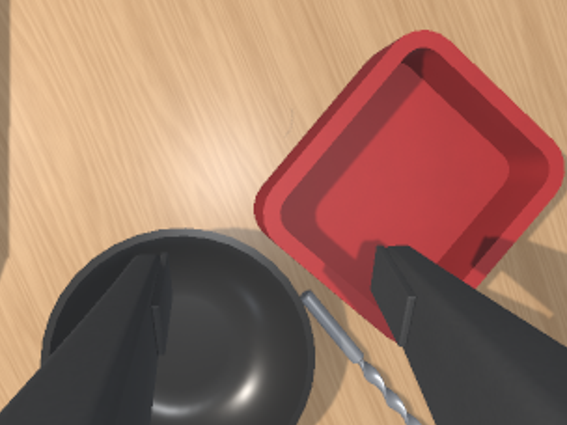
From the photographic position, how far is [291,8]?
18.7 centimetres

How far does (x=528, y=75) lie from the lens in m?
0.21

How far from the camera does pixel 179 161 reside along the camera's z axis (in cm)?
18.2

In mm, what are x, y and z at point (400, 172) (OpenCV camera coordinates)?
(49, -17, 200)

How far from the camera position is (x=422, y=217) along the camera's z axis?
20.4 cm

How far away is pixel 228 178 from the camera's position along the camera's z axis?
18.7 centimetres

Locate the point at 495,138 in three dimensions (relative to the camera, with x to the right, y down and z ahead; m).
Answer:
(0.089, -0.031, 0.202)

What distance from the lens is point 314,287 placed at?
20.0 centimetres

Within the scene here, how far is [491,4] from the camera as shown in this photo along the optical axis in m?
0.20

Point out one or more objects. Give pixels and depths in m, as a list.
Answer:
- bowl (213, 355): 0.189 m
- tray (411, 172): 0.201 m

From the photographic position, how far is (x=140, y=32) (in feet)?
0.57
